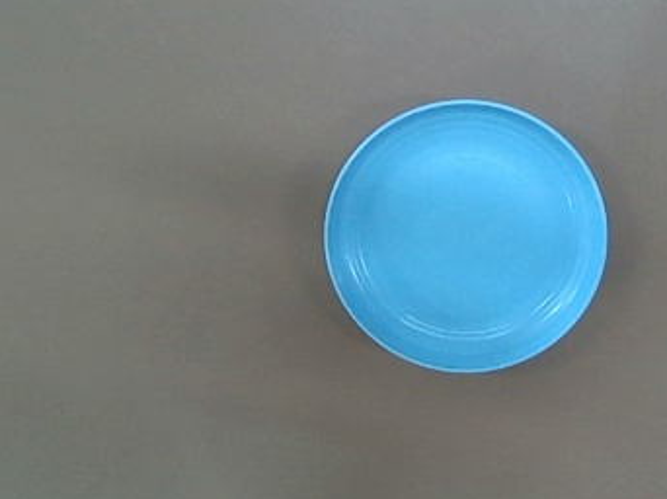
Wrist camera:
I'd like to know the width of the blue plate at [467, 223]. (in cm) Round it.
20 centimeters.
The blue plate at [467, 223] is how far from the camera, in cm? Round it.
54 centimeters.
